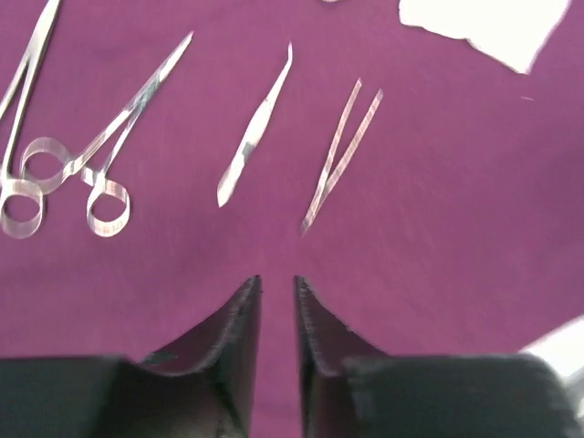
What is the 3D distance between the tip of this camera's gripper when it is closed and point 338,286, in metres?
0.107

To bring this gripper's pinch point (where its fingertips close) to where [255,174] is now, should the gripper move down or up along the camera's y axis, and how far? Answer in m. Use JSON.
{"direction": "up", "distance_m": 0.054}

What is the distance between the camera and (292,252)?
23.7 centimetres

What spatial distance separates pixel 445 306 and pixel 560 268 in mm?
95

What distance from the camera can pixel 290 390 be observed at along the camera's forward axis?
259 millimetres

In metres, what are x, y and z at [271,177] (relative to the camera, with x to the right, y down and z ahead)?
(-0.017, -0.028, 0.225)

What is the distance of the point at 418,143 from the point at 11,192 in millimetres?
251

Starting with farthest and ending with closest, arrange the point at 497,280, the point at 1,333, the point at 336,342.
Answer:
the point at 497,280, the point at 1,333, the point at 336,342

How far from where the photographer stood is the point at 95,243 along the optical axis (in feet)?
0.718

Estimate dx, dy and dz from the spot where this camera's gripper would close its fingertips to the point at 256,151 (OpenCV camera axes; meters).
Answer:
(-0.017, -0.068, 0.072)

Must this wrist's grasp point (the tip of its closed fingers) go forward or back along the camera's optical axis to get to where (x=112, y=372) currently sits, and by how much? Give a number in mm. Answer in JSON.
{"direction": "back", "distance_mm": 116}

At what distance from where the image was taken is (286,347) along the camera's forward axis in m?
0.251

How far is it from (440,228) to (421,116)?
7.8 cm

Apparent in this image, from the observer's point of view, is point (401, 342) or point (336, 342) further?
point (401, 342)

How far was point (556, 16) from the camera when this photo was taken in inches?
8.85

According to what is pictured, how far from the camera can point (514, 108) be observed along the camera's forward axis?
0.236m

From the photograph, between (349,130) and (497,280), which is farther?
(497,280)

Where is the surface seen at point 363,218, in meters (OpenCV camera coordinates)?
(0.044, -0.002, 0.239)

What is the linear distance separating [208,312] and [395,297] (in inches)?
5.16

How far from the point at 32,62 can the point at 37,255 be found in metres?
0.111

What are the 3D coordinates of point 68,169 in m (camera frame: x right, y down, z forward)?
(-0.135, -0.031, 0.208)

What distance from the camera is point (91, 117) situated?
204mm

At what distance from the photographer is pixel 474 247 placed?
0.835 ft

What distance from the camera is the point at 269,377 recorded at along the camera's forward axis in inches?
10.00

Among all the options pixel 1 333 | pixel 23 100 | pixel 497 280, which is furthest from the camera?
pixel 497 280

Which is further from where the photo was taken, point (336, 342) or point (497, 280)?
point (497, 280)

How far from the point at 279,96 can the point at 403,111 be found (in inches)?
3.15
